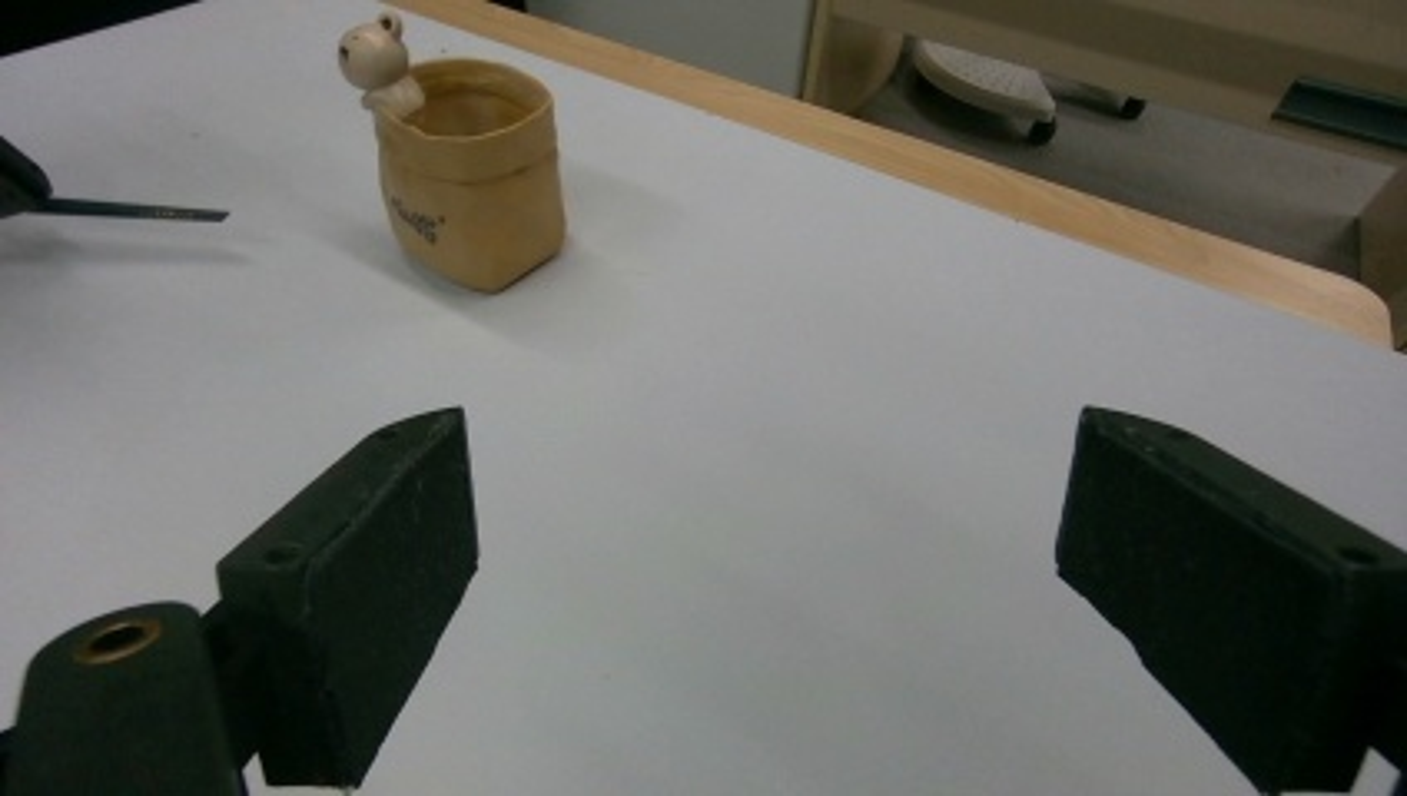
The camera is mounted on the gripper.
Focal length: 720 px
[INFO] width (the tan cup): 73 mm
